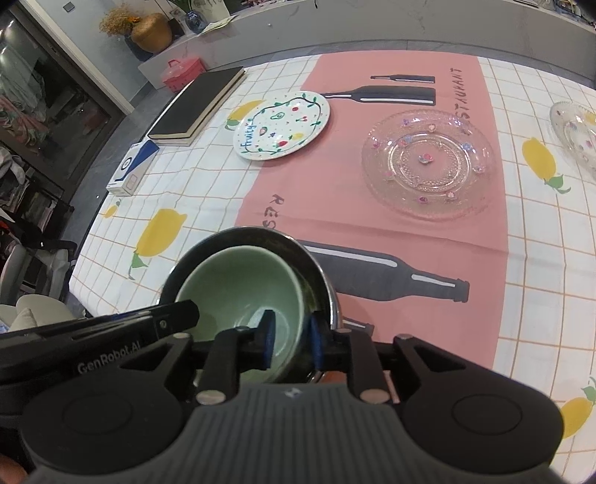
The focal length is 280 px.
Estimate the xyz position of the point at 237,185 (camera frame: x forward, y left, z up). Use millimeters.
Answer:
(359, 76, 87)

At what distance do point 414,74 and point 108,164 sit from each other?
81.42 inches

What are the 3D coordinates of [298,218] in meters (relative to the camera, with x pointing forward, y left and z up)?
(0.299, -0.004, 0.035)

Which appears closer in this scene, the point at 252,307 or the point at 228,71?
the point at 252,307

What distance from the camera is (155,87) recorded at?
1925 millimetres

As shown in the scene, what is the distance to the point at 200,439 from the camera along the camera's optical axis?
0.041m

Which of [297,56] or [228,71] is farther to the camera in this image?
[297,56]

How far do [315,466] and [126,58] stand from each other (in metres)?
2.783

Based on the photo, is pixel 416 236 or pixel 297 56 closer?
pixel 416 236

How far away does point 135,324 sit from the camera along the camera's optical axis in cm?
9.8

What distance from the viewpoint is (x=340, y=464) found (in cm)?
3.7

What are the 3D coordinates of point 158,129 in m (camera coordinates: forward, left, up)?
(0.488, 0.280, 0.251)

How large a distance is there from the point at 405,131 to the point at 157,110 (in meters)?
2.033

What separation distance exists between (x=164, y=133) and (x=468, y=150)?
1.680 ft

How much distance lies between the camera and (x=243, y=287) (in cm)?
18.1

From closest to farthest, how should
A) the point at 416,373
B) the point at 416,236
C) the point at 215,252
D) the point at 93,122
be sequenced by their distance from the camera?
the point at 416,373, the point at 215,252, the point at 416,236, the point at 93,122

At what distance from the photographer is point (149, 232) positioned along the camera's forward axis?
1.272 ft

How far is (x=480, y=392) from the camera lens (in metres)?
0.050

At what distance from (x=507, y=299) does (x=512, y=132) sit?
0.215 m

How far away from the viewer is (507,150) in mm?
238

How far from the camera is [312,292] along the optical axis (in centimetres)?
15.3

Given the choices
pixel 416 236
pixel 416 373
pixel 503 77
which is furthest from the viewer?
pixel 503 77

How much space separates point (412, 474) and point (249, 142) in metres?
0.408
